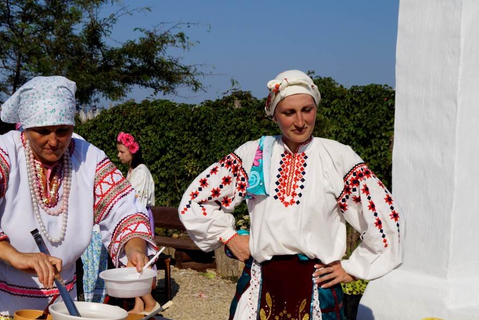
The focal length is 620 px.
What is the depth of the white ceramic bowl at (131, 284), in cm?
205.9
